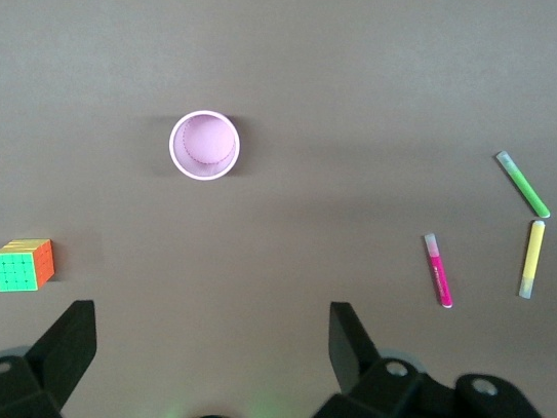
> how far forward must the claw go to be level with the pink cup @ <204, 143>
Around 0.438m to go.
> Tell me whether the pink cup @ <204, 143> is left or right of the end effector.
The pink cup @ <204, 143>? left.
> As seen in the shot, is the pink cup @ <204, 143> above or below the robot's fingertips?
In the shot, the pink cup @ <204, 143> is above the robot's fingertips.
